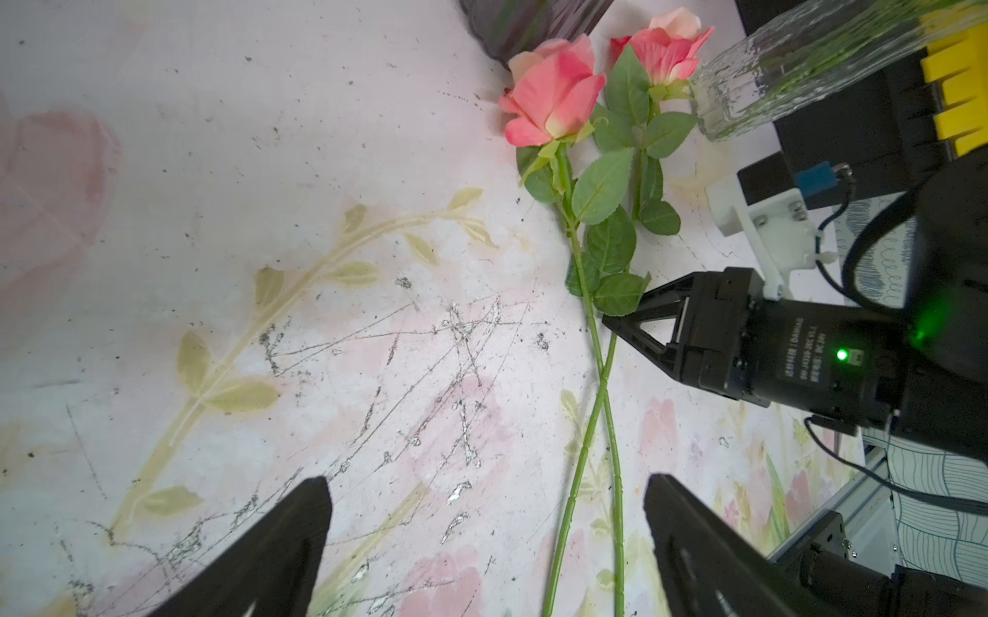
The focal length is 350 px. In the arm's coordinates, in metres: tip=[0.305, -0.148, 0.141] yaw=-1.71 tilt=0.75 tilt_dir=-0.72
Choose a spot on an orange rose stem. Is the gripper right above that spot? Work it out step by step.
Orange rose stem: pixel (602, 401)
Spot straight below the gripper: (391, 419)
Gap right in the picture ≈ 0.161 m
Gap up in the picture ≈ 0.000 m
Picture right, in the arm's axes = (cos(yaw), sin(yaw)) = (cos(-1.71), sin(-1.71)) = (-0.139, -0.990)
Picture up, in the arm's axes = (-sin(yaw), cos(yaw)) = (0.990, -0.139)
Move = gap right × picture right + gap up × picture up = 0.161 × (-0.139, -0.990) + 0.000 × (0.990, -0.139) = (-0.022, -0.159) m
New position = tip + move = (0.305, -0.148) + (-0.022, -0.159) = (0.283, -0.307) m
Length of the move = √((-0.022)² + (-0.159)²) = 0.161 m
Lined up (within 0.02 m)? 0.161 ≥ 0.02, so no
